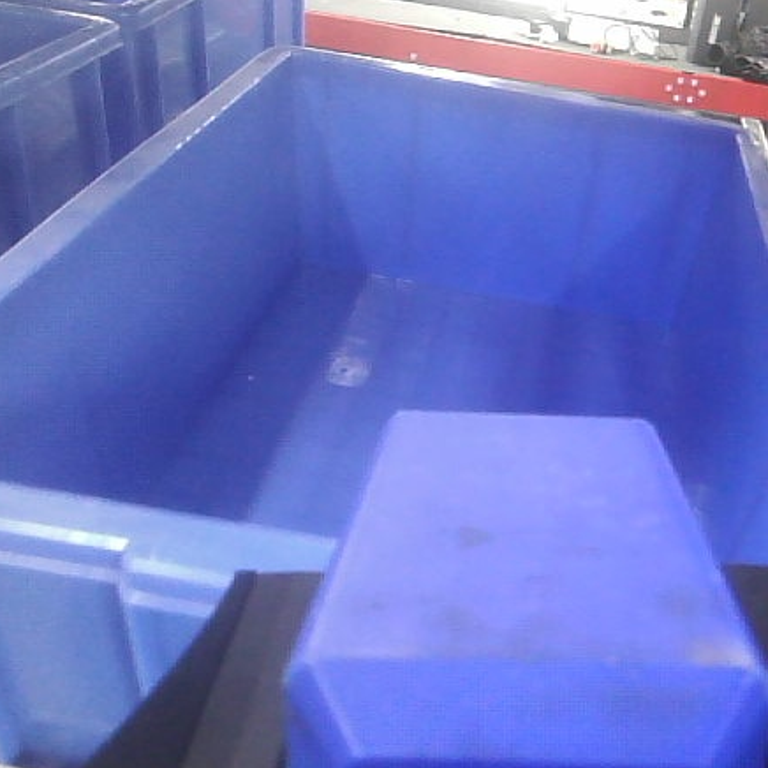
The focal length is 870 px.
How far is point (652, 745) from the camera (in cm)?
6.4
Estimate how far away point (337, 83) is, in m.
0.628
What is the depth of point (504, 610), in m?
0.074
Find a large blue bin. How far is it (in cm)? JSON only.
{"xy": [353, 242], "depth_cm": 69.4}
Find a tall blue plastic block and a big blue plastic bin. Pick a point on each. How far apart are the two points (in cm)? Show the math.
Tall blue plastic block: pixel (525, 661), depth ≈ 6.8 cm
Big blue plastic bin: pixel (185, 41), depth ≈ 80.9 cm
Difference in the image plane ≈ 45.8 cm
Depth difference = 80.9 − 6.8 = 74.1 cm
Distance = √(difference in the image plane² + depth difference²) = √(45.8² + 74.1²) = 87.1 cm
